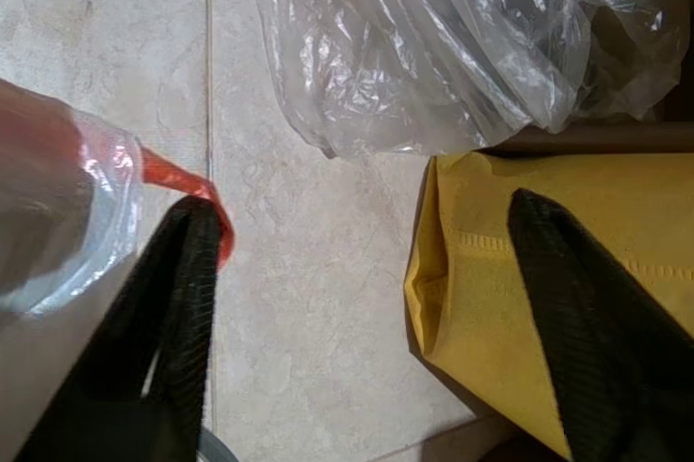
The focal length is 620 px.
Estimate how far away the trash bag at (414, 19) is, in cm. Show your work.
Physical size ≈ 24.9 cm
Edges: (262, 19), (687, 19)
Size in the image = 687 - 262 = 425 px
Distance = focal length × physical size / size in the image = 620 × 24.9 / 425 = 36.3 cm
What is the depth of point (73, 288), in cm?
28.2
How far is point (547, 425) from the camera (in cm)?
42.1
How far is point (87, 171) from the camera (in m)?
0.280
